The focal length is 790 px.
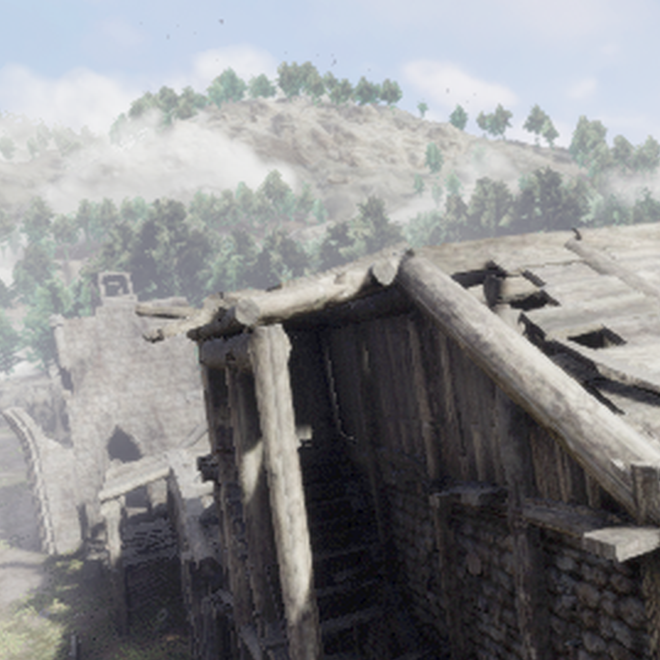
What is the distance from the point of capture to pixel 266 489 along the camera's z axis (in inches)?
488

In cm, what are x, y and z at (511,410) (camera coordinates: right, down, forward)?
(200, 90, 828)

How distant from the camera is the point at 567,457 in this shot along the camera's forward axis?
744 cm

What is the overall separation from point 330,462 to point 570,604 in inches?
310

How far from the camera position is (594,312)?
30.4 ft

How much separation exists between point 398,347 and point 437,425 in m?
1.54

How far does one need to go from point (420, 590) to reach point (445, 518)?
1.96 m

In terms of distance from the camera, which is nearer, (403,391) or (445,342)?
(445,342)

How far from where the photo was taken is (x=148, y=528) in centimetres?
3413

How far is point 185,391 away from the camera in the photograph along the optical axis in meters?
40.5

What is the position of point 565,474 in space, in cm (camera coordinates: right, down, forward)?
(238, 147, 750)

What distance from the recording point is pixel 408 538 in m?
12.0

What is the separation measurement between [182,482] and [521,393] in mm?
18566

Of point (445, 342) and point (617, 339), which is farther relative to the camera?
point (445, 342)

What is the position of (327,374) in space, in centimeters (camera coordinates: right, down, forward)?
(6, 90, 1519)

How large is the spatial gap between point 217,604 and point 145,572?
19.8m

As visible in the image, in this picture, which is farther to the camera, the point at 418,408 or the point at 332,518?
the point at 332,518

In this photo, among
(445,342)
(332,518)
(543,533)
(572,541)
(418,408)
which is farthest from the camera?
(332,518)

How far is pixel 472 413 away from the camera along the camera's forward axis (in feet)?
31.0

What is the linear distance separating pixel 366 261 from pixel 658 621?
7.01 m

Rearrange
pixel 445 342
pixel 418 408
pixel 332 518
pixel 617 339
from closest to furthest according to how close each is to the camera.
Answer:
pixel 617 339
pixel 445 342
pixel 418 408
pixel 332 518

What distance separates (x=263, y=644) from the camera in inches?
463

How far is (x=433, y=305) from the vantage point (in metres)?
9.81
